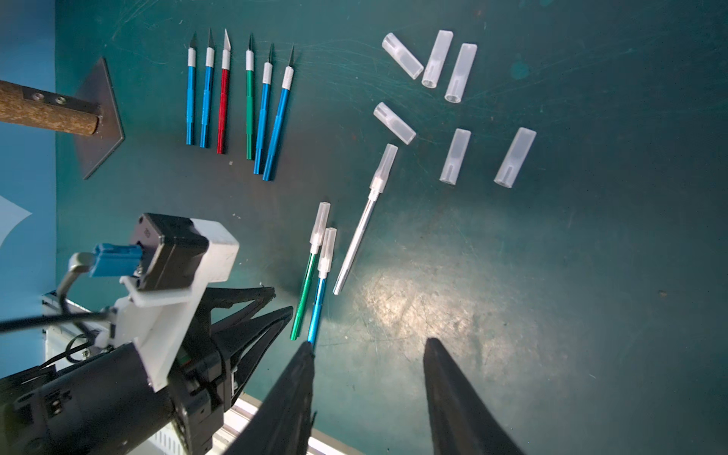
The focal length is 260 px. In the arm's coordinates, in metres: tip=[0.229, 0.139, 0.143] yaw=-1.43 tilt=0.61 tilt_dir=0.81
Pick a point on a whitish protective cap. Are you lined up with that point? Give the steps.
Whitish protective cap: pixel (524, 138)
Going straight down, the gripper lands at: (428, 278)
Error right in the picture ≈ 0.069 m
Error up in the picture ≈ 0.104 m
Picture right, in the arm's axes = (cos(yaw), sin(yaw)) = (cos(-1.43), sin(-1.43)) = (0.140, -0.990)
Picture up, in the arm's axes = (-sin(yaw), cos(yaw)) = (0.990, 0.140)
Move = error right · picture right + error up · picture up = 0.069 · (0.140, -0.990) + 0.104 · (0.990, 0.140) = (0.113, -0.054) m
Goal = tip + move = (0.229, 0.139) + (0.113, -0.054) = (0.342, 0.085) m
Length of the move = √(0.113² + (-0.054)²) = 0.125 m
Lined up (within 0.02 m)? 0.125 ≥ 0.02, so no
